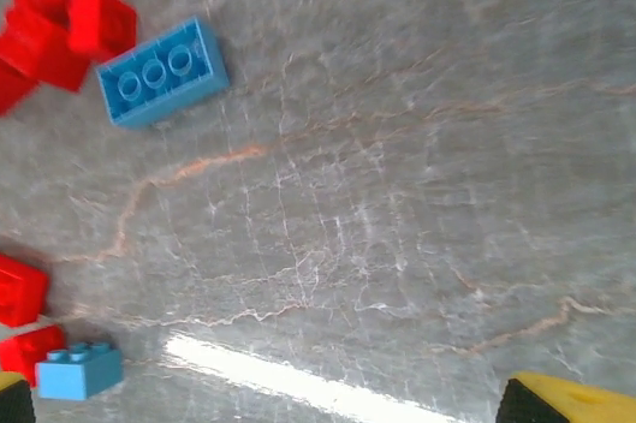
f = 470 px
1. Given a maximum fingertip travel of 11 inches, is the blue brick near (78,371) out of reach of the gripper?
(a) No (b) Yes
(a) No
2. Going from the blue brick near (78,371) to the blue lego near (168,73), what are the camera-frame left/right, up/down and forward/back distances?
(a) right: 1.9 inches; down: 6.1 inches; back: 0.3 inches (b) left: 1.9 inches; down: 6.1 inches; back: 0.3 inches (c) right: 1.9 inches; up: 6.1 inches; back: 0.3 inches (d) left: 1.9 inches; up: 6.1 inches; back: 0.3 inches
(c) right: 1.9 inches; up: 6.1 inches; back: 0.3 inches
